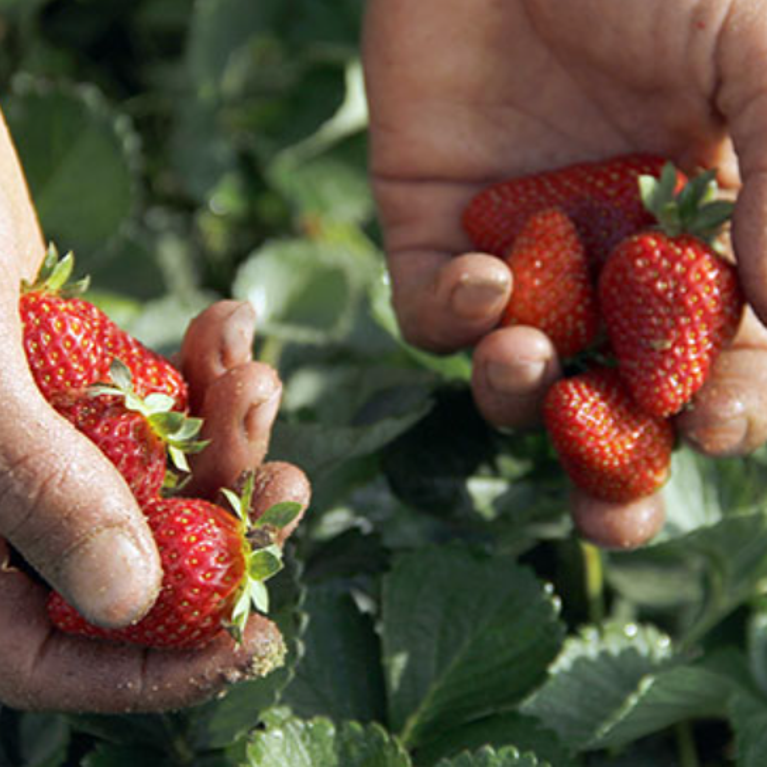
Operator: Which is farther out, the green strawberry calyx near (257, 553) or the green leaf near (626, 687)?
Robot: Between the green strawberry calyx near (257, 553) and the green leaf near (626, 687), the more distant from the lens is the green leaf.
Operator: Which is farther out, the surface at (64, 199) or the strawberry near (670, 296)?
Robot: Between the surface at (64, 199) and the strawberry near (670, 296), the more distant from the lens is the surface at (64, 199).
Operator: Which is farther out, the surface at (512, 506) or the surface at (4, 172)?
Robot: Between the surface at (512, 506) and the surface at (4, 172), the more distant from the lens is the surface at (512, 506).
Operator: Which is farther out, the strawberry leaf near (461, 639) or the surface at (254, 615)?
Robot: Between the strawberry leaf near (461, 639) and the surface at (254, 615), the more distant from the lens is the strawberry leaf near (461, 639).
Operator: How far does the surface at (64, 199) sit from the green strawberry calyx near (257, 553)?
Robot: Straight-line distance, the green strawberry calyx near (257, 553) to the surface at (64, 199): 9 inches.
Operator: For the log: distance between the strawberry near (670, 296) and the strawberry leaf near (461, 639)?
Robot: The actual distance between the strawberry near (670, 296) and the strawberry leaf near (461, 639) is close to 4 inches.
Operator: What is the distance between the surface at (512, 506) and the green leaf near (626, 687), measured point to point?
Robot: A straight line from the surface at (512, 506) to the green leaf near (626, 687) would be 2 inches long.
